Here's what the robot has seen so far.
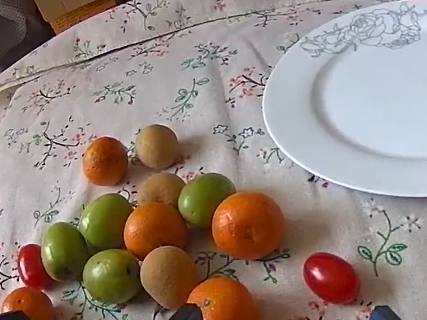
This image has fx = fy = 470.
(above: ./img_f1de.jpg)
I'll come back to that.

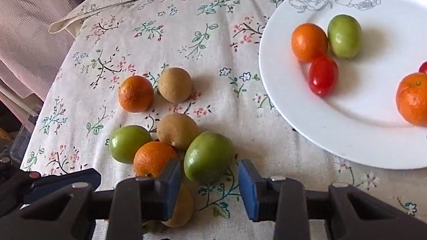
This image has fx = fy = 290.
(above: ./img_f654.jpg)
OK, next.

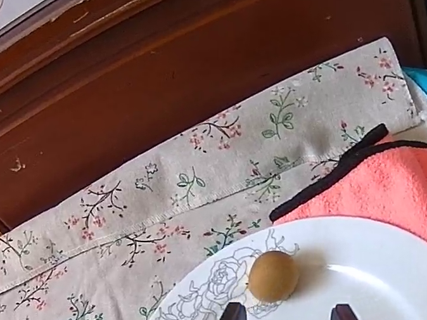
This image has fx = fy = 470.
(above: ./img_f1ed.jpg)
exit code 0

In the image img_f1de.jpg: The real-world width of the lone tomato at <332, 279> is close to 2.7 centimetres.
